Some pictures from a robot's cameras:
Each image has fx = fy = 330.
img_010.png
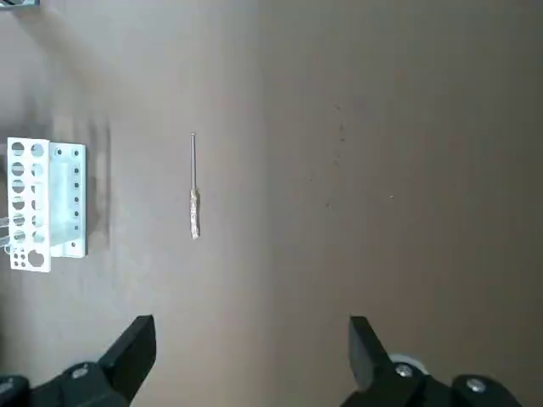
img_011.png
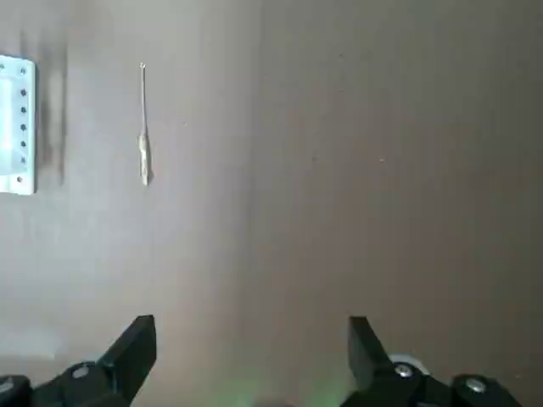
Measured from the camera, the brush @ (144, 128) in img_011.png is 21.4 inches away.
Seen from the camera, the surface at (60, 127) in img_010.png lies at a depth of 24.4 inches.
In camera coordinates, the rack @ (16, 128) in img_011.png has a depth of 20.8 inches.
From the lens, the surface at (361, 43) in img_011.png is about 20.2 inches away.
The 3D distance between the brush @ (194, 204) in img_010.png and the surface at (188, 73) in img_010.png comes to 9.3 inches.
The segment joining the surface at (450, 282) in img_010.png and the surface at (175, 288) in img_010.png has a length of 19.9 inches.
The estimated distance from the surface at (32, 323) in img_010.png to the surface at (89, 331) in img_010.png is 4.8 inches.
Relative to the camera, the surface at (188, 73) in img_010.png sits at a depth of 23.1 inches.
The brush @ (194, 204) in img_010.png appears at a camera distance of 24.0 inches.
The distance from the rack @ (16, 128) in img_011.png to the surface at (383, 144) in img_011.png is 23.6 inches.
